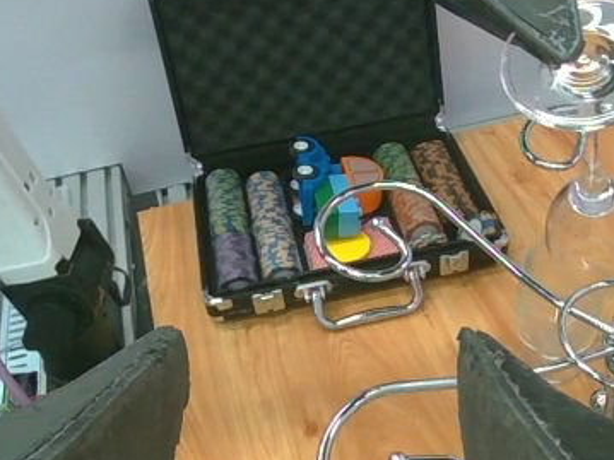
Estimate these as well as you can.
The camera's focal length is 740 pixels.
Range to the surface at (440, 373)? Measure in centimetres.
63.7 centimetres
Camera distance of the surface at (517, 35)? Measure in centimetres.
30.6 centimetres
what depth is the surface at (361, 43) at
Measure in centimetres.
81.8 centimetres
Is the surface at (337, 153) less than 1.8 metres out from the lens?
yes
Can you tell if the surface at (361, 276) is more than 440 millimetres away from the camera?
yes
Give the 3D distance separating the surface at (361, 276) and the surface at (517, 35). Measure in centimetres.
39.6 centimetres
